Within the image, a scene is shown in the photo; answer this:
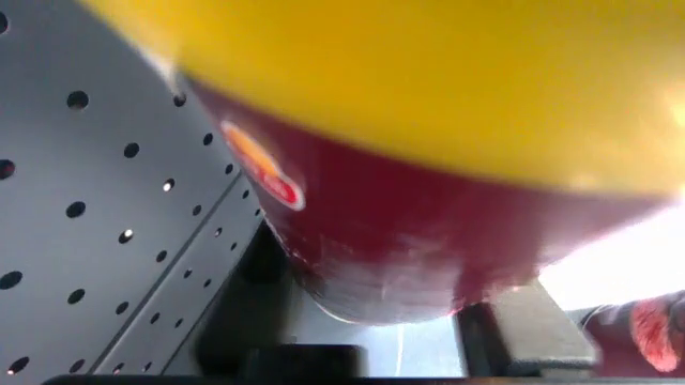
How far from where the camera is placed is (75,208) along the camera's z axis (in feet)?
0.37

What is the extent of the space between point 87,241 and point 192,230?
49 millimetres

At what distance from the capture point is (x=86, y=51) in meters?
0.10

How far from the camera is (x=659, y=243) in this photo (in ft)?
0.74

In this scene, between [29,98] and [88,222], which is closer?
[29,98]

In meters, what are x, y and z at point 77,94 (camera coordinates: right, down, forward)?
(-0.075, -0.030, 0.099)

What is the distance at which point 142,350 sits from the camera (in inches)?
6.54

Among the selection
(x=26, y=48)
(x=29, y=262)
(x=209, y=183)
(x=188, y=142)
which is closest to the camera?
(x=26, y=48)

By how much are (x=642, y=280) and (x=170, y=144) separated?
272 millimetres

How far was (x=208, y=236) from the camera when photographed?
179mm

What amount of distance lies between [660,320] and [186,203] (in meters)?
0.21

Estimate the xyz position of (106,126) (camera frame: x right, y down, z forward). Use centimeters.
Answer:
(-7.5, -2.3, 11.1)

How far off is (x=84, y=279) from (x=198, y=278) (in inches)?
2.46

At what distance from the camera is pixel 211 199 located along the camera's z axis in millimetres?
169

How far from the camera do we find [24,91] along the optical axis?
8.8 cm

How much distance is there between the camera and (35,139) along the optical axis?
9.5cm

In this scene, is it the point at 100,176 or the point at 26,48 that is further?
the point at 100,176

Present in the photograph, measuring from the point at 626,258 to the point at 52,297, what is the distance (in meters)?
0.29

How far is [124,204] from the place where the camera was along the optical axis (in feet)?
0.42

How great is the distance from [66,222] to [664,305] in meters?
0.23

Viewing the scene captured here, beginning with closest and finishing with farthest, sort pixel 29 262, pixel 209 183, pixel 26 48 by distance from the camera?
pixel 26 48, pixel 29 262, pixel 209 183

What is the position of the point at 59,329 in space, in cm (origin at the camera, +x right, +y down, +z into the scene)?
(-10.0, 4.6, 12.4)
